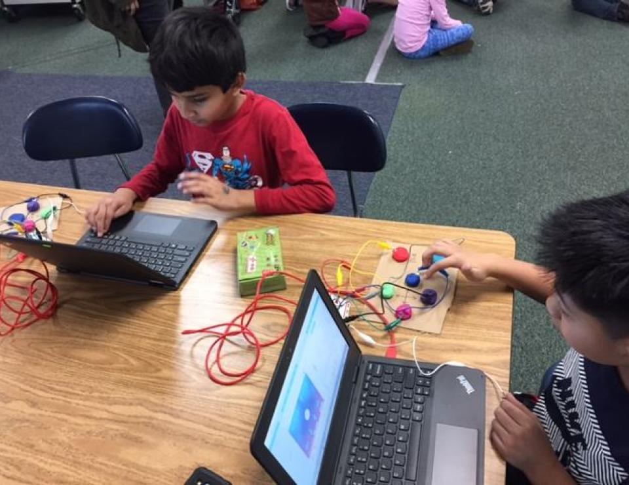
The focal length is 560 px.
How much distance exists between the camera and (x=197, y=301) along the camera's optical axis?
1.10 meters

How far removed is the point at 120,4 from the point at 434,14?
71.9 inches

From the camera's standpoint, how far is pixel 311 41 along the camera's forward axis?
3668 millimetres

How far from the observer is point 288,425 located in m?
0.71

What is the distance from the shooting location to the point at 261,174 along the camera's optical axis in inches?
58.2

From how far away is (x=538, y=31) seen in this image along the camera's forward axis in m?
3.49

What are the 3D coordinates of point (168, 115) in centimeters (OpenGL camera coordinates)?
(-39, 34, -149)

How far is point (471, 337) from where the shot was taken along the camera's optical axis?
96 centimetres

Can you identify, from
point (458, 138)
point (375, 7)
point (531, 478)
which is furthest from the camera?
point (375, 7)

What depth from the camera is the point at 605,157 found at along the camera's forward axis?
245 centimetres

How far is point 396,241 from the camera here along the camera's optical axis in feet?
3.83

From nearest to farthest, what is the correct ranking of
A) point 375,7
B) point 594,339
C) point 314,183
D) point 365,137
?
point 594,339 < point 314,183 < point 365,137 < point 375,7

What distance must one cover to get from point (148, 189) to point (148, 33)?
1530 mm

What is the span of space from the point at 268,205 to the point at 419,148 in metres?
1.55

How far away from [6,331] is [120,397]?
1.05 feet

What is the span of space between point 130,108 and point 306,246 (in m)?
2.37

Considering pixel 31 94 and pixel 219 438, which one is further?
pixel 31 94

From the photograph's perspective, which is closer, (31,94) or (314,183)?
(314,183)

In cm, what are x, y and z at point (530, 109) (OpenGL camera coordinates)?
(108, 67, -282)

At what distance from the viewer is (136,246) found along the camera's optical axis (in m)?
1.23

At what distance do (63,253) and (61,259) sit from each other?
65 millimetres

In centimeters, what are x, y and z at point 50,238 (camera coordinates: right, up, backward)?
(-61, 1, -129)

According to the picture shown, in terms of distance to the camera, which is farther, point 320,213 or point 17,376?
point 320,213
